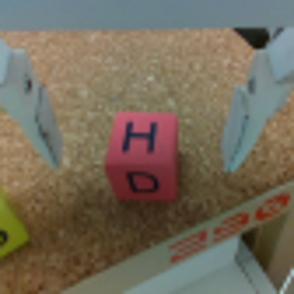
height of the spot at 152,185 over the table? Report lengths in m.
0.017m
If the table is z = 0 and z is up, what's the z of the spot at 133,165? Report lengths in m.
0.034m
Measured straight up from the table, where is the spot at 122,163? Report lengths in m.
0.035m
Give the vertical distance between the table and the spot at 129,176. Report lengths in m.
0.025m
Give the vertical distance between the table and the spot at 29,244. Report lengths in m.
0.000m
